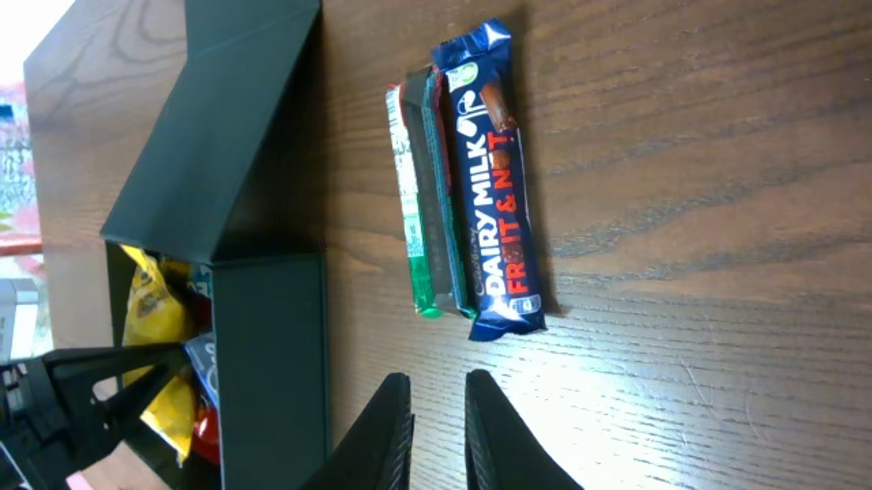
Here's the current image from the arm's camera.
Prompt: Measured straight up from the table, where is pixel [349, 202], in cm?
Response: It's 0.0 cm up.

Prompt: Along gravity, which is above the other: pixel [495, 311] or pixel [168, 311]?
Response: It's pixel [168, 311].

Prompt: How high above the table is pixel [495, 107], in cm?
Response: It's 1.8 cm up.

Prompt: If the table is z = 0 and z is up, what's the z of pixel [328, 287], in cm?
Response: It's 0.0 cm up.

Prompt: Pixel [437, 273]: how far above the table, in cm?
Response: It's 1.9 cm up.

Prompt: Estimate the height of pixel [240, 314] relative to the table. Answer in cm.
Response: Its height is 6.4 cm.

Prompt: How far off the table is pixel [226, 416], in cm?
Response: Its height is 7.6 cm.

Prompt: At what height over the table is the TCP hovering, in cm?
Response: The drop is 12.5 cm.

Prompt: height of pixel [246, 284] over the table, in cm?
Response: Its height is 6.0 cm.

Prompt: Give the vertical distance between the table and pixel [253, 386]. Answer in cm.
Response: It's 5.8 cm up.

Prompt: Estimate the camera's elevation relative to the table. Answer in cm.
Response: The camera is at 19.5 cm.

